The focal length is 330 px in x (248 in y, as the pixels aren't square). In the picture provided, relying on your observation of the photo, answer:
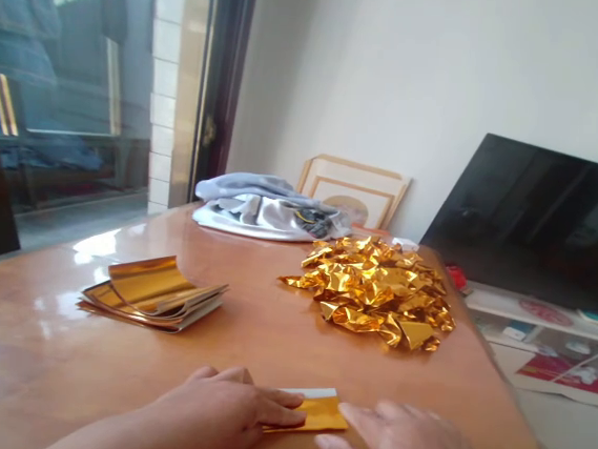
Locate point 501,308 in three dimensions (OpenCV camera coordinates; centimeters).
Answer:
(87.6, 47.1, 130.7)

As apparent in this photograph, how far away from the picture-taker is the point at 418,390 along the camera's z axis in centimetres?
36.8

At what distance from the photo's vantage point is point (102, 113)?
3.871 meters

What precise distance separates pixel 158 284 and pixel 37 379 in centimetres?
20.7

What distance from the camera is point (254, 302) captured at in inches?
22.42

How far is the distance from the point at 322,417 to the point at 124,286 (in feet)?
1.150

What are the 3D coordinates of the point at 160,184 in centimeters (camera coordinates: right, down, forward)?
(-58.6, -20.6, 160.3)

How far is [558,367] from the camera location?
148.6cm

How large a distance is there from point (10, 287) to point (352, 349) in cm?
49.1

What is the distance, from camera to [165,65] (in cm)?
144.8

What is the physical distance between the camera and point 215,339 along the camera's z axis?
16.85 inches

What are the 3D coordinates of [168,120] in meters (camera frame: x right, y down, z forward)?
(-0.487, -0.498, 1.505)

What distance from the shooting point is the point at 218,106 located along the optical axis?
141.2 cm

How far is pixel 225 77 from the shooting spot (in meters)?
1.383

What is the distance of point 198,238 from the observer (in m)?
1.618
